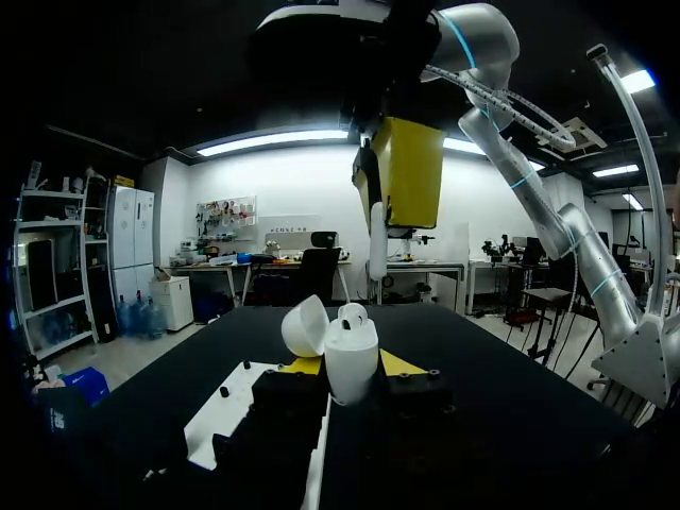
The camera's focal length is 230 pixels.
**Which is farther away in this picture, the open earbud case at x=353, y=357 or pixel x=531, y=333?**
pixel x=531, y=333

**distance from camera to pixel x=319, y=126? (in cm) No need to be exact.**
255 cm

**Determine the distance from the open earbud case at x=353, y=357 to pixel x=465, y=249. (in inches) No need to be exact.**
117 in

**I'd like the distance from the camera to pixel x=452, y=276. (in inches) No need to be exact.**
99 in

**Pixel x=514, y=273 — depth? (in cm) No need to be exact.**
255 cm

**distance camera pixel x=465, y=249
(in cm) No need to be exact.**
268 cm

